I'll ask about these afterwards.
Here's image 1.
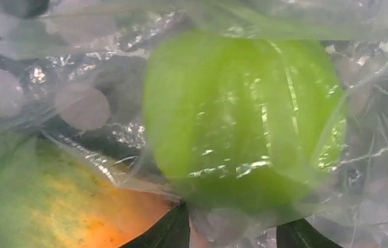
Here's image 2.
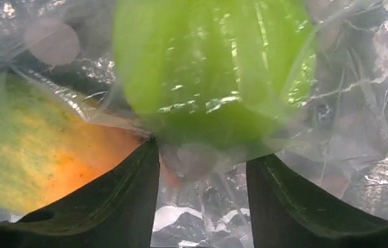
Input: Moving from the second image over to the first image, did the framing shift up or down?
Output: up
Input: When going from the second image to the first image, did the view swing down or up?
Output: up
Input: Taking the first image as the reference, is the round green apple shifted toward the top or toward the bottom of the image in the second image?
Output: toward the top
